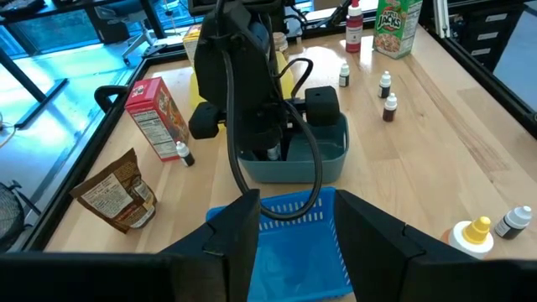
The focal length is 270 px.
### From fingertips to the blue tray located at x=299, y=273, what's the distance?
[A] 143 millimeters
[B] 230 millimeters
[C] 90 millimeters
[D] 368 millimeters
[B]

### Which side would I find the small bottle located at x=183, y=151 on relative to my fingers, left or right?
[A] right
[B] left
[B]

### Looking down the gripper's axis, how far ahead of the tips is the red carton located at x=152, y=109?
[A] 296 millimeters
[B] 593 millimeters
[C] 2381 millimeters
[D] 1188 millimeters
[A]

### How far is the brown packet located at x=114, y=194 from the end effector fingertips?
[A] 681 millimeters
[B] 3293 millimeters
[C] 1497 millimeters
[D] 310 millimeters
[D]

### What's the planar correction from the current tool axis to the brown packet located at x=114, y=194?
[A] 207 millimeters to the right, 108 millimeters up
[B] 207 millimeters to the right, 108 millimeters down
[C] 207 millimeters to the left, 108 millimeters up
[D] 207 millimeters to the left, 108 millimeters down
[D]

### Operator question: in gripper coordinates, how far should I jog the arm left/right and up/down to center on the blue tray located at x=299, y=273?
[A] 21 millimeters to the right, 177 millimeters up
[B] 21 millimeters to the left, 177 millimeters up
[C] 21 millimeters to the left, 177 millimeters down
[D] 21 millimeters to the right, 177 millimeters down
[D]

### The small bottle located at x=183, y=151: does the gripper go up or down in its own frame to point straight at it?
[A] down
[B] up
[A]

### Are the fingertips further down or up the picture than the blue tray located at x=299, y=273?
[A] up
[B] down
[A]

